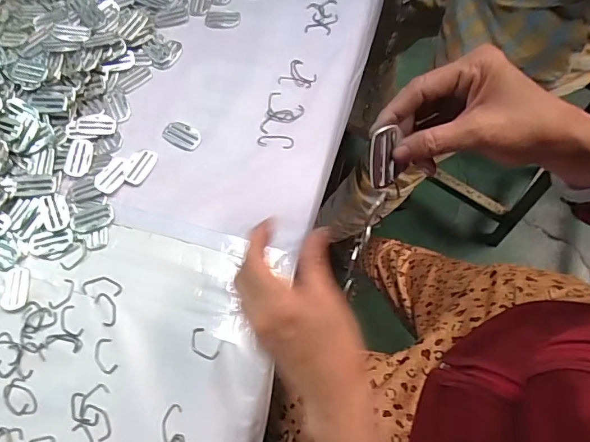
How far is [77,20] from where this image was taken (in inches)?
21.77

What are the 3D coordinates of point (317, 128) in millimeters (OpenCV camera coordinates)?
(25, -107, 513)

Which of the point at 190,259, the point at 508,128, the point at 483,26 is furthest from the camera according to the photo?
the point at 483,26

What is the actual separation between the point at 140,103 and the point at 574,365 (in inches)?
19.51

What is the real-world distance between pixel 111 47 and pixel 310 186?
12.40 inches

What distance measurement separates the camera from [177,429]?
1.281ft

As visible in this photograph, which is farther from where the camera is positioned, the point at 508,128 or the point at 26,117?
the point at 26,117

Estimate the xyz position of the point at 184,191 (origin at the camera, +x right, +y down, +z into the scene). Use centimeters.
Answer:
(-12.4, -3.3, 48.4)

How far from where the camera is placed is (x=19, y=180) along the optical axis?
0.478 metres

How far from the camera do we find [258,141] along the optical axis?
0.508 m

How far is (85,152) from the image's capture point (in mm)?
499

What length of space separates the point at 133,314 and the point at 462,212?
101.7 cm

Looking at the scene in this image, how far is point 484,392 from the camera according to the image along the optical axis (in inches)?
14.04

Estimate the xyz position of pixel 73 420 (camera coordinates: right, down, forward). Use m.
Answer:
(-0.206, 0.185, 0.395)

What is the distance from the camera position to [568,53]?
652mm

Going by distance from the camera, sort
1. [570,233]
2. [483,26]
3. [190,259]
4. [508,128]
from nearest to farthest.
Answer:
[508,128] → [190,259] → [483,26] → [570,233]

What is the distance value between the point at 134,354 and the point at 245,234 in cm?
16.0

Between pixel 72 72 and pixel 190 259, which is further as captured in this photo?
pixel 72 72

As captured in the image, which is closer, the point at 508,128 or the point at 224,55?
the point at 508,128

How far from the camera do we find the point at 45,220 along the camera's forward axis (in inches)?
18.36

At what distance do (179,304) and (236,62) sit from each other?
307 mm

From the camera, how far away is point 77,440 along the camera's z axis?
1.276 feet

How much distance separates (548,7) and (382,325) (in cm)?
67.6
